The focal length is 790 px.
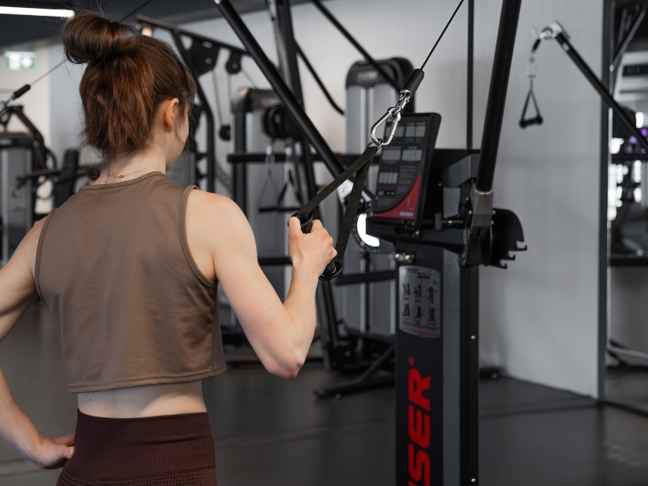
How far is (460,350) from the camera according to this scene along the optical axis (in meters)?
2.15

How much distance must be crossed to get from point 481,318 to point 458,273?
2.87 meters

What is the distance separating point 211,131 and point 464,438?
146 inches

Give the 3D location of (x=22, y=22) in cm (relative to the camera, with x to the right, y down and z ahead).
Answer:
(-211, -154, 551)

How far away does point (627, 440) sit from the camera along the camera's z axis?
11.6ft

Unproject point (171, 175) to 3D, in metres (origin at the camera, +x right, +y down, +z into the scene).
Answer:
(-1.09, -0.49, 5.64)

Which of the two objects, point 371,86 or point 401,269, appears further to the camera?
point 371,86

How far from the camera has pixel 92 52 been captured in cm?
111

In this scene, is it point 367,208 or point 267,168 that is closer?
point 367,208

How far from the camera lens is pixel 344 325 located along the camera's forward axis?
5.15m

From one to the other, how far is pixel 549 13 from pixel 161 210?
12.5 feet

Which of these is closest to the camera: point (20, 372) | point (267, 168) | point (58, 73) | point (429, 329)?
point (429, 329)

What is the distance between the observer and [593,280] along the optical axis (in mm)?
4211

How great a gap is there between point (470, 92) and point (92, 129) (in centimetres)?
297

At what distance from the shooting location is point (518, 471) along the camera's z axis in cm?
313

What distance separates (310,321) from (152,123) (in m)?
0.36

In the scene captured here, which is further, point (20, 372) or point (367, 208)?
point (20, 372)

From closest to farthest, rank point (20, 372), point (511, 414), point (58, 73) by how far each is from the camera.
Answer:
point (511, 414) < point (20, 372) < point (58, 73)

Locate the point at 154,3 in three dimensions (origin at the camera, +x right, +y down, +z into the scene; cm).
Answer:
(-124, -175, 576)

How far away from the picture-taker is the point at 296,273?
117cm

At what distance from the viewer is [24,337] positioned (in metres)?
5.80

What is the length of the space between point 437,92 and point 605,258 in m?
1.54

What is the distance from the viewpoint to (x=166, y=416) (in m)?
1.12
